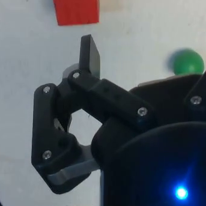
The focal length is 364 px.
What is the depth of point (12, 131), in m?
0.632
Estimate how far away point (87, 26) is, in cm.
49.2
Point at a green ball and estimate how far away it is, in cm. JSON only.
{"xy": [186, 62], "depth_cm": 49.4}
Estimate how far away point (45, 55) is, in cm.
52.3
